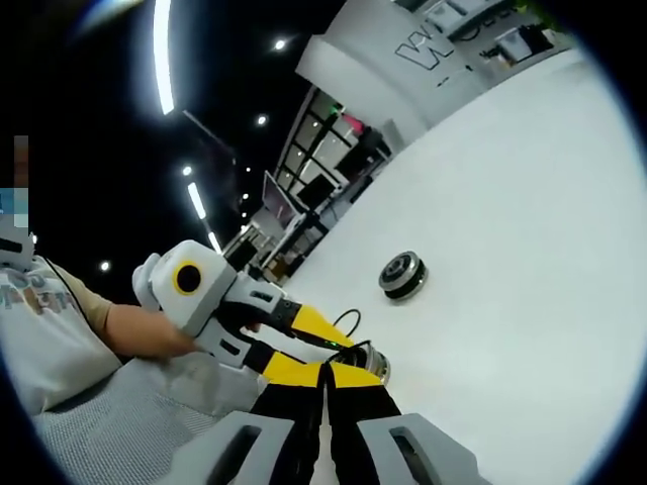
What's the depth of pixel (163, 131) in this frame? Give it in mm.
It's 1470 mm away.
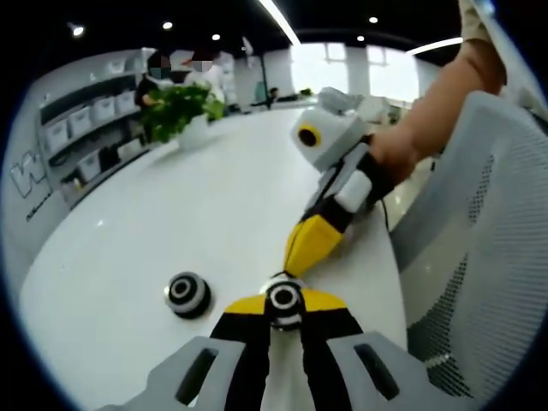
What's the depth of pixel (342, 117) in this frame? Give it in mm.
It's 154 mm away.
